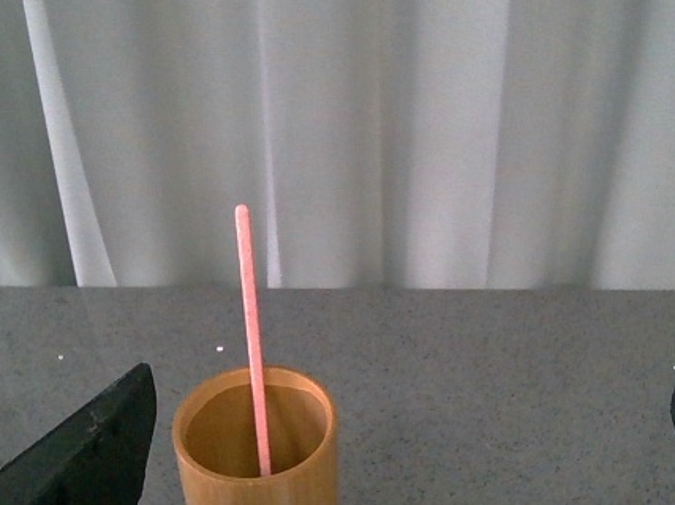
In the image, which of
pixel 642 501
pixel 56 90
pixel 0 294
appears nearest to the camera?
pixel 642 501

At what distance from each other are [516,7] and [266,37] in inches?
7.86

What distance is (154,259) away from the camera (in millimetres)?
642

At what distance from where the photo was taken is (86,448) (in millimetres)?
79

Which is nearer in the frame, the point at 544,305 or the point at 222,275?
the point at 544,305

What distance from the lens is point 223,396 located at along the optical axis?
0.335 m

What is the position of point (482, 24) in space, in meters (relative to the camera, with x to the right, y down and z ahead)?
(0.116, -0.183, 0.497)

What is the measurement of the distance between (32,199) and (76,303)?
0.114 metres

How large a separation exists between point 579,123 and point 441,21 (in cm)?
15.8

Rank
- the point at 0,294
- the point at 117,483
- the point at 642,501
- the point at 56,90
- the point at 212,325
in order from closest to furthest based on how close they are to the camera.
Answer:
the point at 117,483 → the point at 642,501 → the point at 56,90 → the point at 212,325 → the point at 0,294

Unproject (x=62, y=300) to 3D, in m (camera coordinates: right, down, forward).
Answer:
(-0.274, 0.048, 0.631)

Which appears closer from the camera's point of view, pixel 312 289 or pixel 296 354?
pixel 296 354

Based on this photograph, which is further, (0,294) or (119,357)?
(0,294)

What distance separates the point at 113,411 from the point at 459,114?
0.494 m

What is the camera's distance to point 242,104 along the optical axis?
57.2 centimetres

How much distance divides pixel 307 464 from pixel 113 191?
15.55 inches

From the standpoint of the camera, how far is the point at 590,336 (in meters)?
0.565

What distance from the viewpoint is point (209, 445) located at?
0.332 meters

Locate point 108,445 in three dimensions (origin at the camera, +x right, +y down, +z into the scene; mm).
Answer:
(-30, 25, 83)

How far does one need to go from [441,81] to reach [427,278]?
0.204 m

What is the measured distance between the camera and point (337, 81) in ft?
1.741

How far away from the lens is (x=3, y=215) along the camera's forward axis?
2.040 feet

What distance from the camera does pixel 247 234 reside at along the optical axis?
0.325 m
